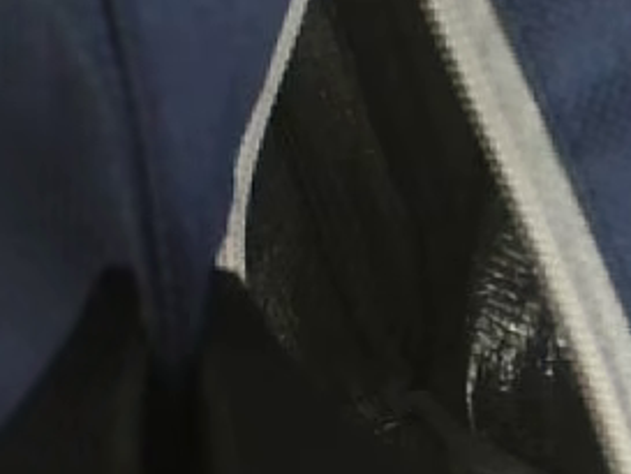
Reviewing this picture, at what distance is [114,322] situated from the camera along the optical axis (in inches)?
4.05

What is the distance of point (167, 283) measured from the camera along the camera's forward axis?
103 millimetres

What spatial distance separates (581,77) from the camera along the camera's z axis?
0.107 meters

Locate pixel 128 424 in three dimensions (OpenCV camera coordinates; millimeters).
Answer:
(-14, 14, 87)

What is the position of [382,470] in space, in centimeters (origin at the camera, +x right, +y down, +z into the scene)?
(0.4, 1.6, 8.5)

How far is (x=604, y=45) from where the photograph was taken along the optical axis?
10.7 cm

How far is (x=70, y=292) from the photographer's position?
0.113 m

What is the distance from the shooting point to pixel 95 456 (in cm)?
8.2

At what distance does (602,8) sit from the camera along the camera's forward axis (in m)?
0.106

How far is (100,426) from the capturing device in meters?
0.086

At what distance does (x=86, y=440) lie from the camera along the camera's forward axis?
84 mm
